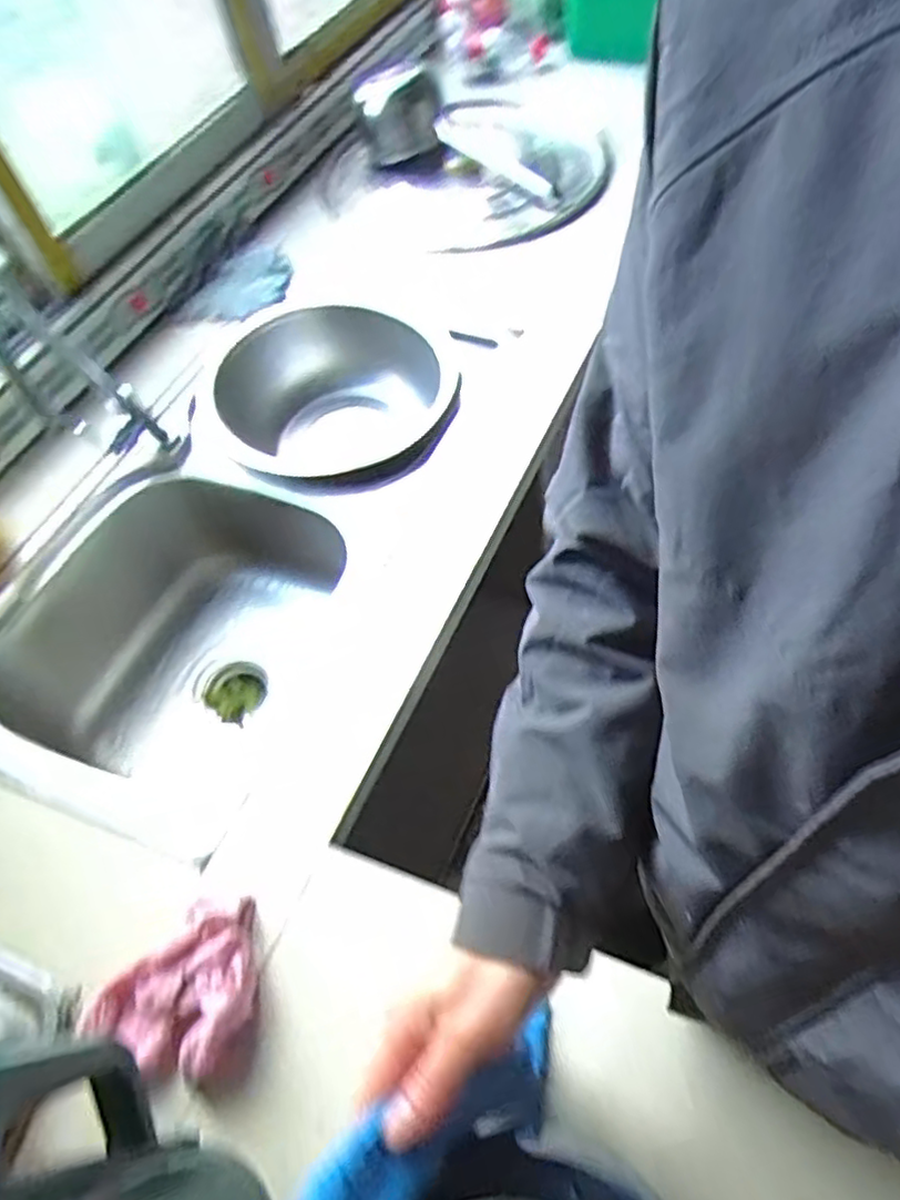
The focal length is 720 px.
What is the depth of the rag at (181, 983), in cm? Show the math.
Endpoints: (198, 902), (198, 1091)
Real span ≈ 14.3 cm
Span in pixels = 1091 − 902 = 189 px
Distance from the camera = focal length × real span / span in pixels = 720 × 14.3 / 189 = 54.5 cm
